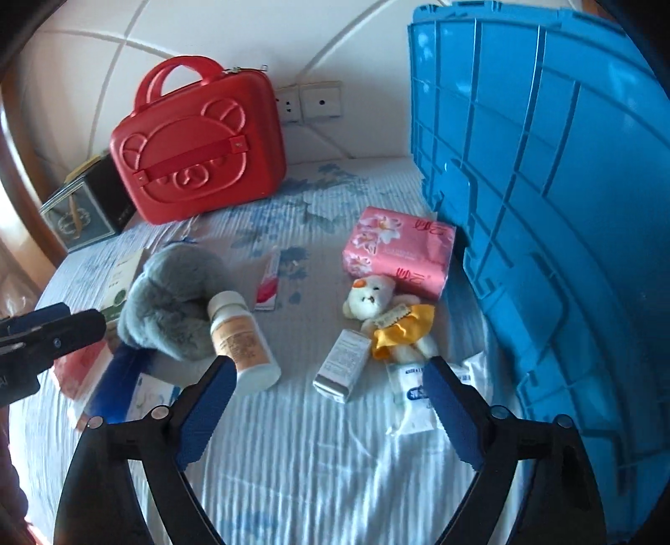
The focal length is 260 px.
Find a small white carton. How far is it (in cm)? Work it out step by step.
Position in the image: (341, 362)
Edges: (327, 356), (361, 373)
Apparent span = sqrt((361 - 327)^2 + (373 - 356)^2) = 38 px
True span ≈ 3.1 cm
Distance = focal length * true span / apparent span = 260 * 3.1 / 38 = 21.2 cm
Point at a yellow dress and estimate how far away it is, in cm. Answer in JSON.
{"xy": [387, 318], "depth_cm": 21.2}
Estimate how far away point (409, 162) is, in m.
0.43
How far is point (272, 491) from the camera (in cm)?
14.6
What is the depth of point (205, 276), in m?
0.24
